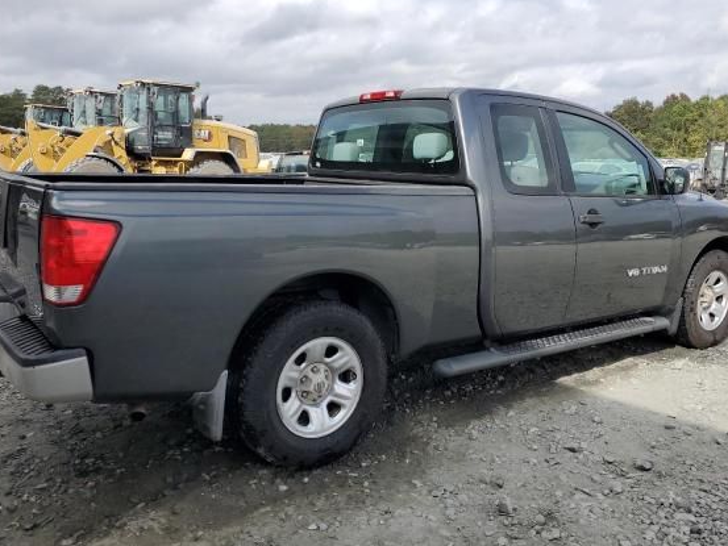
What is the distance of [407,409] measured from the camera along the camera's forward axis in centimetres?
415

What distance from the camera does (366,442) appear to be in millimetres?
3707

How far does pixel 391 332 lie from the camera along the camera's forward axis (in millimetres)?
3725

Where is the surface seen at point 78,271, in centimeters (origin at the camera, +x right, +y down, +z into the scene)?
(-109, -1, 263)

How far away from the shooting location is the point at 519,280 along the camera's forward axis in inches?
156

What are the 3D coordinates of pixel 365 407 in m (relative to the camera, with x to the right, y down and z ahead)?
(0.01, 0.68, 3.48)

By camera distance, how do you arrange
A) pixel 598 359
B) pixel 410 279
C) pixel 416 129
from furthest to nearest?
pixel 598 359
pixel 416 129
pixel 410 279

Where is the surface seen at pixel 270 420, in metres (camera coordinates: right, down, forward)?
(-0.43, 0.68, 3.16)

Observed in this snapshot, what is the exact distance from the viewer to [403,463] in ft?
11.4

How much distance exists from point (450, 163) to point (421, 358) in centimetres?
120

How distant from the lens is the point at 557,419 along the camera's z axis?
13.3 ft

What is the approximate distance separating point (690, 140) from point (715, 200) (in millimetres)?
60469

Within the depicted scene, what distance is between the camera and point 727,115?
57.6 metres

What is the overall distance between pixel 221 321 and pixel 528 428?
6.40ft

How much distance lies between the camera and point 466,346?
13.9ft

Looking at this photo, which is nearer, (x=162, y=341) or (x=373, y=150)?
(x=162, y=341)

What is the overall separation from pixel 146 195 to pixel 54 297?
530 mm

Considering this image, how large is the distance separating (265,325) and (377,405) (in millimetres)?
761

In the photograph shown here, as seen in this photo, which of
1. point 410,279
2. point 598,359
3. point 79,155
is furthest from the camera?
point 79,155

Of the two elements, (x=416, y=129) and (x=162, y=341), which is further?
(x=416, y=129)

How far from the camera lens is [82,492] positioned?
3.16 meters

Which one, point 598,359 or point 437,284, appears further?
point 598,359

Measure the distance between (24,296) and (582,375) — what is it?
3.58 meters
